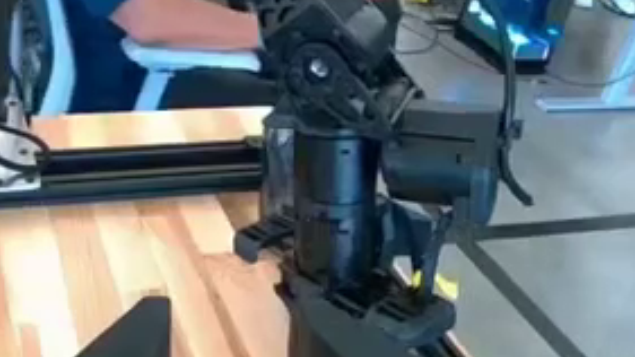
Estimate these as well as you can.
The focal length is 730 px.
Tell me the distance between the camera and the spot at pixel 46,184. A rough figure will do. Answer in a sentence.
As far as I can tell, the spot at pixel 46,184 is 70cm from the camera.
Camera distance of the spot at pixel 276,172? A rough figure will do. Answer in a sentence.
From where the picture was taken, the spot at pixel 276,172 is about 69cm away.
Give me the depth of the spot at pixel 529,105. A rough figure will do. Answer in a sentence.
From the lens, the spot at pixel 529,105 is about 344cm away.
Could you tell me how far apart the spot at pixel 276,172 and the spot at pixel 134,161 really are? A rough figure will do. Answer in a sentence.
Measured in 3D, the distance from the spot at pixel 276,172 to the spot at pixel 134,161 is 17cm.
whats closer to the camera the spot at pixel 364,86 or the spot at pixel 227,220
Answer in a sentence.
Between the spot at pixel 364,86 and the spot at pixel 227,220, the lens is nearest to the spot at pixel 364,86.
How far back from the lens is the spot at pixel 405,340? A rough figure will do. Answer in a sentence.
The estimated depth of the spot at pixel 405,340 from the camera is 48cm.
